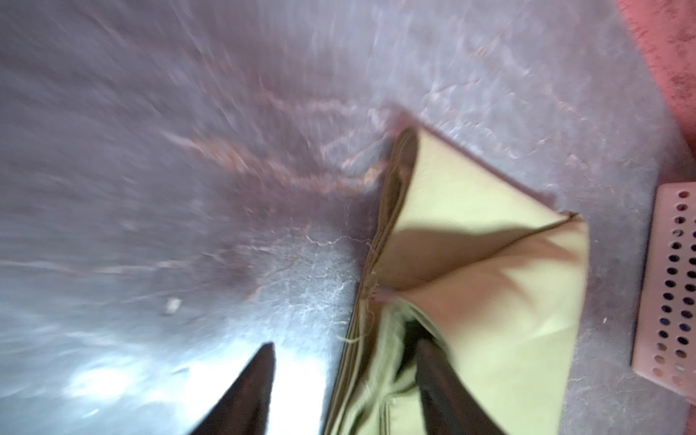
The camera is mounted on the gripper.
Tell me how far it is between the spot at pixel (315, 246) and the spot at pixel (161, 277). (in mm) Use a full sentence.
Measured in 3D, the distance from the spot at pixel (315, 246) to the spot at pixel (161, 277) is 67 mm.
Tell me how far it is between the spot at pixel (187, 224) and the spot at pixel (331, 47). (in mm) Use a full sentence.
Measured in 3D, the distance from the spot at pixel (187, 224) to the spot at pixel (331, 47) is 106 mm.
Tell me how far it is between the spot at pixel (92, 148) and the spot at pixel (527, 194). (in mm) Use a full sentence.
Measured in 3D, the distance from the spot at pixel (92, 148) to the spot at pixel (527, 194) is 273 mm.
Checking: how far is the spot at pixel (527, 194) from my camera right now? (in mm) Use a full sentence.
The distance between the lens and the spot at pixel (527, 194) is 206 mm.
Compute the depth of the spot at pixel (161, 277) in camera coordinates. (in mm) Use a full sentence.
The camera depth at the spot at pixel (161, 277) is 102 mm.
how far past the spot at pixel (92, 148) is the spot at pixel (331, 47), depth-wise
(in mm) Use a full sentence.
The range offset of the spot at pixel (331, 47) beyond the spot at pixel (92, 148) is 36 mm.
